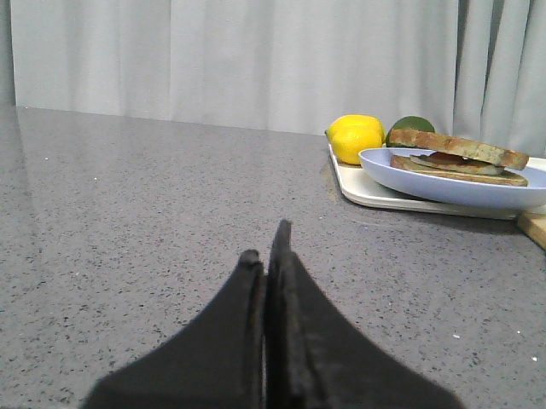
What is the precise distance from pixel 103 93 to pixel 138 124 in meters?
0.106

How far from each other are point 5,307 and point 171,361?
245mm

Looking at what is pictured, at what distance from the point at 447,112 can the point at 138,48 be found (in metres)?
0.562

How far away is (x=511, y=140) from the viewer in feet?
2.573

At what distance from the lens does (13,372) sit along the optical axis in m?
0.209

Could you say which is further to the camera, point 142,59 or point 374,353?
point 142,59

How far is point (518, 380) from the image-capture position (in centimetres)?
23.1

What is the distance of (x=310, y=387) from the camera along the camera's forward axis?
0.062 metres

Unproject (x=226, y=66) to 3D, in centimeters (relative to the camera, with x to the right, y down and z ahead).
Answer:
(-8.4, -21.4, 74.8)

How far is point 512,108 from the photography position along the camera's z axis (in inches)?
30.00

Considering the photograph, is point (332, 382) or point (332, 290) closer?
point (332, 382)

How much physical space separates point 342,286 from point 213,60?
555 mm

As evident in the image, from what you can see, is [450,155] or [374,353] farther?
[450,155]

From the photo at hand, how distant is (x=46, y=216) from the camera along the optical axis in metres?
0.372

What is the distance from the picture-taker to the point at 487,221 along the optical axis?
1.470ft

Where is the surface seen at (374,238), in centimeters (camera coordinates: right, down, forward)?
(9.3, 4.8, 38.3)

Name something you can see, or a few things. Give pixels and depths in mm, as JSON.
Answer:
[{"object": "lemon", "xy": [357, 137], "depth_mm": 577}, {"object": "lime", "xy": [411, 122], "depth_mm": 633}]

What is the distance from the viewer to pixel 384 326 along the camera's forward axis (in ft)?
0.865
